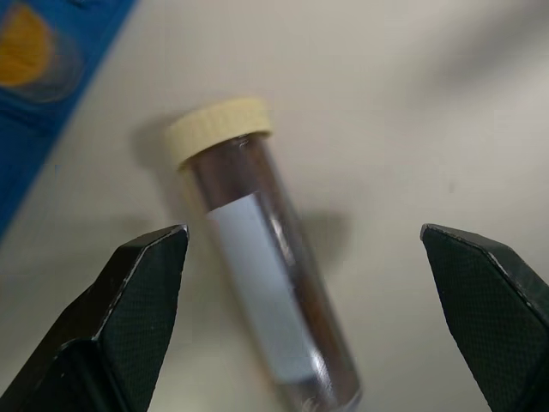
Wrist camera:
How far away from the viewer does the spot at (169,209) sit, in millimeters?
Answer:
122
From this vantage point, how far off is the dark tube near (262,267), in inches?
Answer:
4.3
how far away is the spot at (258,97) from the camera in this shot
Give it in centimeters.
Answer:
12.3
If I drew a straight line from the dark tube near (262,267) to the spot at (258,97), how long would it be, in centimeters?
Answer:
6.1
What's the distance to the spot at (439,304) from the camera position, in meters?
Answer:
0.112
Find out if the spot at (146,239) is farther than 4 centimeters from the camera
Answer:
Yes.
